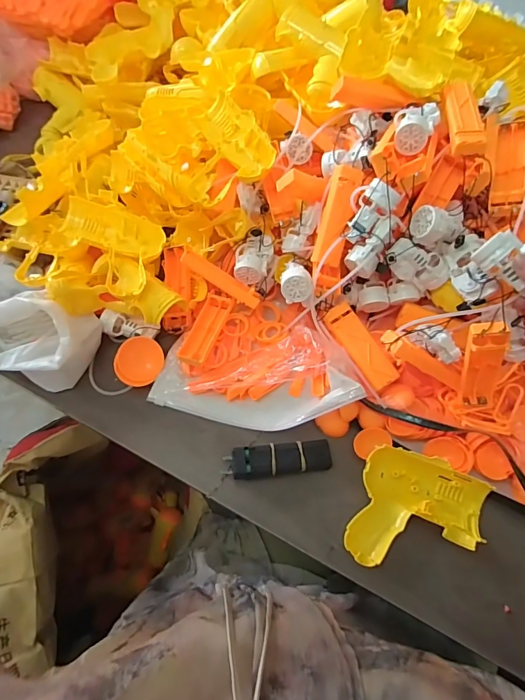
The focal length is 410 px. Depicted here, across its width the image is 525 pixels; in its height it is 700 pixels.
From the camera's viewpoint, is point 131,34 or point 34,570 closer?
point 34,570

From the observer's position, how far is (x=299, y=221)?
1.698ft

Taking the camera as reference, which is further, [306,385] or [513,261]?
[306,385]

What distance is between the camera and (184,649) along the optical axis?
214 millimetres

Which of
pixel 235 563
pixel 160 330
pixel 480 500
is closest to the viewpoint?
pixel 480 500

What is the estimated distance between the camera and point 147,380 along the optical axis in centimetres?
50.1

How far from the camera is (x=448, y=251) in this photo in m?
0.452

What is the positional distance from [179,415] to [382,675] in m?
0.324

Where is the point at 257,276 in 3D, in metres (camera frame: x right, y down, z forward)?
(-0.007, -0.093, 0.517)

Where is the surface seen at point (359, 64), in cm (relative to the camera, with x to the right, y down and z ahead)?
(12.1, -35.6, 50.8)

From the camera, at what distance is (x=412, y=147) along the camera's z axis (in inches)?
17.88

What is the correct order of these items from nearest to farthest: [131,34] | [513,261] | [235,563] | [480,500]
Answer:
1. [513,261]
2. [480,500]
3. [235,563]
4. [131,34]

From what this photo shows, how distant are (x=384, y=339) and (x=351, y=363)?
0.060 meters

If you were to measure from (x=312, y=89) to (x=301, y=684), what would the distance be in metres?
0.599

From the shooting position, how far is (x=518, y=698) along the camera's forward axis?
28.9cm

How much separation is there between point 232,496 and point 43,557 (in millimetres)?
336

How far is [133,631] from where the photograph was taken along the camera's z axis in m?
0.256

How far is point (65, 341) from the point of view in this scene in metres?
0.463

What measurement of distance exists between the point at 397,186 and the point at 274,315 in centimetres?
21.7

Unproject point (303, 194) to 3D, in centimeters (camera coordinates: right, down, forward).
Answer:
(5.1, -19.7, 51.6)

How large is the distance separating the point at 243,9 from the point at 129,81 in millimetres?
222

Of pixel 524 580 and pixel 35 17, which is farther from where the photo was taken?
pixel 35 17

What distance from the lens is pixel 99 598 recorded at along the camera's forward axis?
0.889 meters
